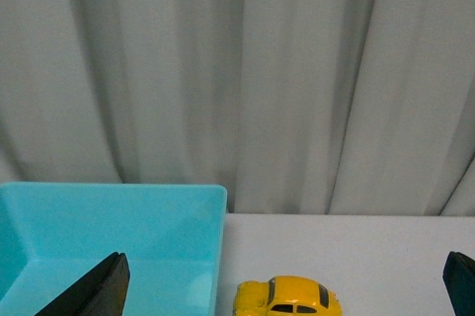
- range to the yellow beetle toy from gripper tips (m): 0.282
